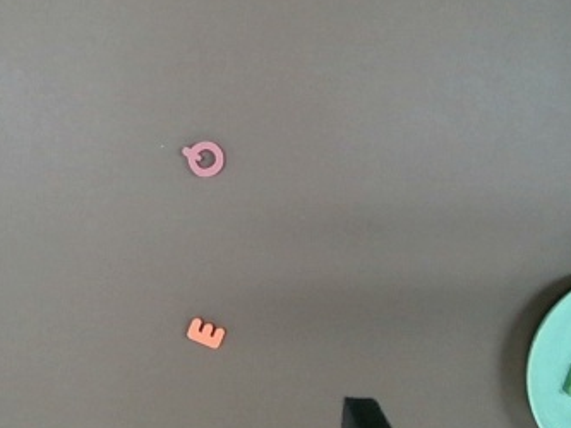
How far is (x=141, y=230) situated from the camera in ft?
2.013

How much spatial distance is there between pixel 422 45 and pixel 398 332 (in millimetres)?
275

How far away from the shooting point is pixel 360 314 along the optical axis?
0.657 metres

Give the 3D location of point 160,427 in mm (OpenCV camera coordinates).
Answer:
(-120, 204, 633)

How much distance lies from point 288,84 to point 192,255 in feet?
0.605

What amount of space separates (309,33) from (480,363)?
1.176ft

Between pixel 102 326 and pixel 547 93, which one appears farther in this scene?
pixel 547 93

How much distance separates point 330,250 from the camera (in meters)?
0.646

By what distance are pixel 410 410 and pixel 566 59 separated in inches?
14.51

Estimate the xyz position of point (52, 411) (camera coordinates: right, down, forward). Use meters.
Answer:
(-0.221, 0.189, 0.614)

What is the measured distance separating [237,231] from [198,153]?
3.28 inches

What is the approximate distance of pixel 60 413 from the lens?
2.020 ft

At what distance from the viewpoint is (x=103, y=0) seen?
1.932 feet

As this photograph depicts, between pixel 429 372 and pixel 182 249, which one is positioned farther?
pixel 429 372

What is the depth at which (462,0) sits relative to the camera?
0.648 m

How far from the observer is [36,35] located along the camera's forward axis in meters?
0.581

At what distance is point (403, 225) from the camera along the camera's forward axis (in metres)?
0.657

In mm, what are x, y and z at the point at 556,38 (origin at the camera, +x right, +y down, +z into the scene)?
(255, -168, 667)

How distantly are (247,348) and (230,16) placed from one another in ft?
1.030

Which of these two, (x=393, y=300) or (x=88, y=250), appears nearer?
(x=88, y=250)

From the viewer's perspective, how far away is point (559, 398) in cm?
69.2
